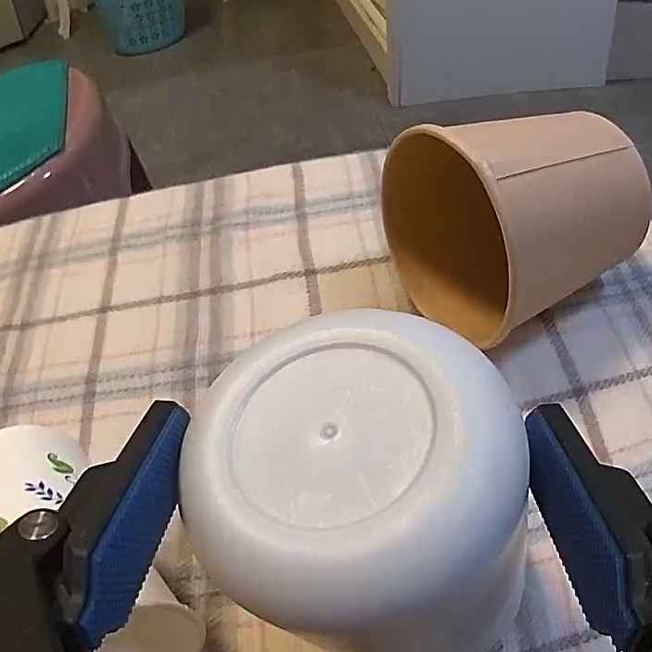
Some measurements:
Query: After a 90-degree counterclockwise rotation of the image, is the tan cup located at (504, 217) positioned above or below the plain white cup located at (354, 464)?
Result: above
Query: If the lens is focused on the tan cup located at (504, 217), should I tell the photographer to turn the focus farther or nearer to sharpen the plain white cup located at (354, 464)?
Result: nearer
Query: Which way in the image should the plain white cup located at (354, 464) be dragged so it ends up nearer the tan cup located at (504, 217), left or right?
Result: right
